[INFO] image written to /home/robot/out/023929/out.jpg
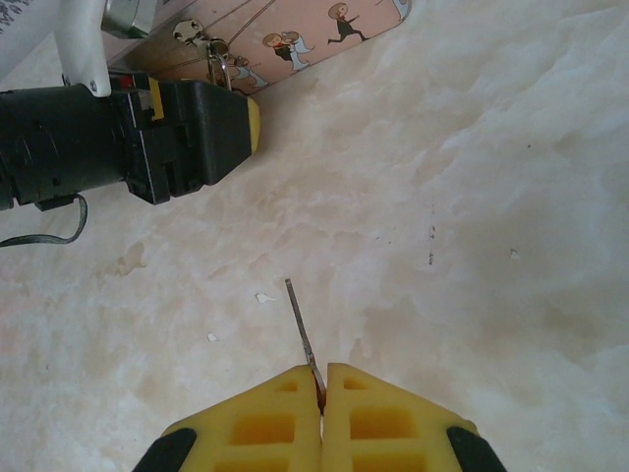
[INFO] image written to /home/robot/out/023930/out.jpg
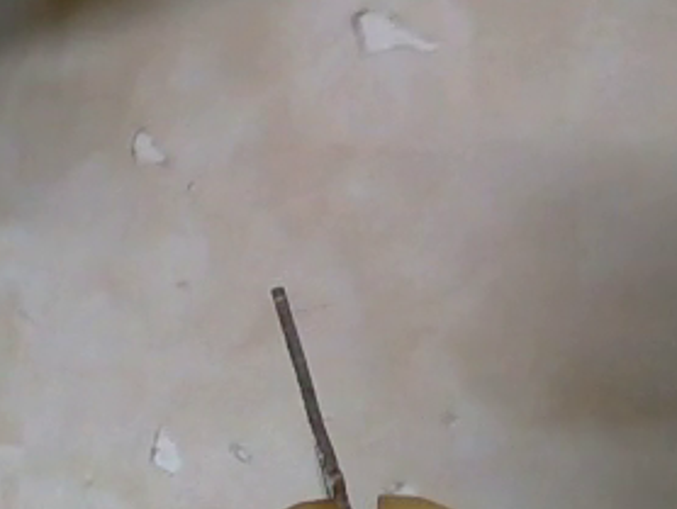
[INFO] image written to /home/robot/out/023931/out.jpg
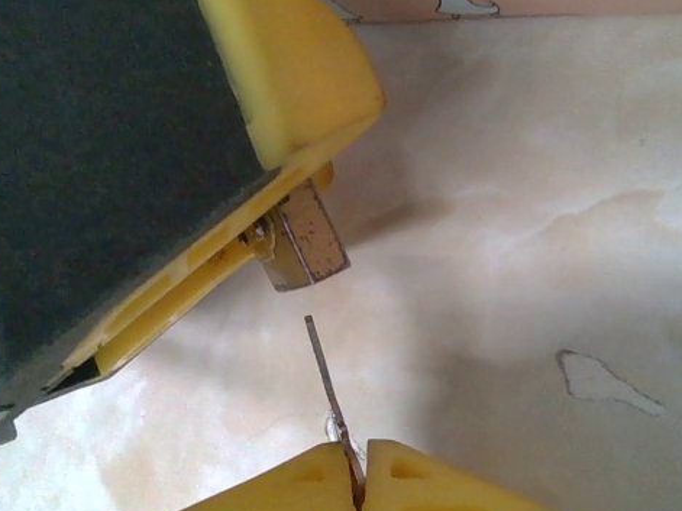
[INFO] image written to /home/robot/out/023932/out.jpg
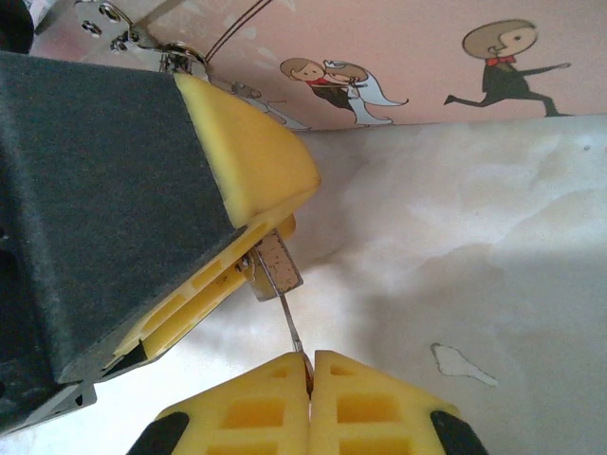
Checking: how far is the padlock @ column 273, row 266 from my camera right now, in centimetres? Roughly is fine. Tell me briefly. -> Roughly 10 cm.
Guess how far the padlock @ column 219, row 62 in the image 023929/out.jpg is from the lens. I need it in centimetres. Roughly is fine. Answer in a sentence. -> I'd say 26 cm.
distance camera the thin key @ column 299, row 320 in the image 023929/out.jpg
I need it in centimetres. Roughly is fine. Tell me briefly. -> 23 cm, roughly.
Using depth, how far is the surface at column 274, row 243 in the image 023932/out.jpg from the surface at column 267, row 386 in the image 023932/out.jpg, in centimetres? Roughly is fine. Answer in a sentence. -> It comes to 4 cm.
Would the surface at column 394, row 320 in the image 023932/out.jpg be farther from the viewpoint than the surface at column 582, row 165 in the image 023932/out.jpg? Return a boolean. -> True
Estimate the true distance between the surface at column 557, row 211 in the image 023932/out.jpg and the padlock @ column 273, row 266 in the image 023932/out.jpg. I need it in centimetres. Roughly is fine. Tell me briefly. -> 7 cm
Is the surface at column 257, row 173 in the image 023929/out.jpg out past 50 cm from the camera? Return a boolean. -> False
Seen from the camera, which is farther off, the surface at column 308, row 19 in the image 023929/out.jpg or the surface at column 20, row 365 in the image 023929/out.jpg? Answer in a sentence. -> The surface at column 20, row 365 in the image 023929/out.jpg sits farther back.
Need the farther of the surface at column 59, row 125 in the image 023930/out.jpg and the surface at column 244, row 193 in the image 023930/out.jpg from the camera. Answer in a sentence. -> The surface at column 59, row 125 in the image 023930/out.jpg lies farther out.
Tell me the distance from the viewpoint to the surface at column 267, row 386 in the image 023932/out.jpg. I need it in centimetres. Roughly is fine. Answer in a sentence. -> I'd estimate 7 cm.
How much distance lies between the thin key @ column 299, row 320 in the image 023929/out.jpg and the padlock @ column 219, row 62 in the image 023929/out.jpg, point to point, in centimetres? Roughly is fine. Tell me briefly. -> Best guess: 18 cm.
